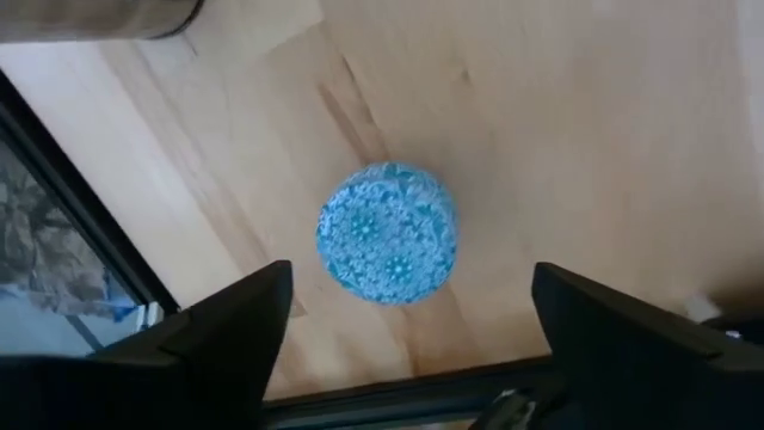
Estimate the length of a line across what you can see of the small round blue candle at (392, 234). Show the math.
Real size ≈ 5.7 cm
Edge pixels: (316, 234), (457, 234)
Apparent size = 457 - 316 = 141 px
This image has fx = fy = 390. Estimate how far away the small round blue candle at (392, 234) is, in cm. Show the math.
Distance from the camera = focal length × real size / apparent size = 390 × 5.7 / 141 = 15.8 cm
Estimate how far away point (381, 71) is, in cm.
16.5
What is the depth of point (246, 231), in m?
0.218
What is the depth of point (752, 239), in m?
0.160
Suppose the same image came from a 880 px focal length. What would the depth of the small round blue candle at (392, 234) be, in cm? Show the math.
Distance from the camera = focal length × real size / apparent size = 880 × 5.7 / 141 = 35.6 cm
